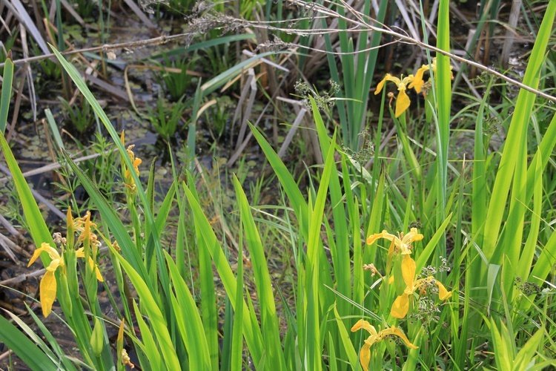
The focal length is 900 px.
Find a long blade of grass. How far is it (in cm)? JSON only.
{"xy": [134, 176], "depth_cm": 134.8}
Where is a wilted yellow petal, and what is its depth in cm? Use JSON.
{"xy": [47, 292], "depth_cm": 119.6}
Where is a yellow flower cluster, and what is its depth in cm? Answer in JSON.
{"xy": [59, 259], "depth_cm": 121.2}
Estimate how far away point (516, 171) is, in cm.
149.7
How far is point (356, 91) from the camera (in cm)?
193.9
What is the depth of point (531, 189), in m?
1.509
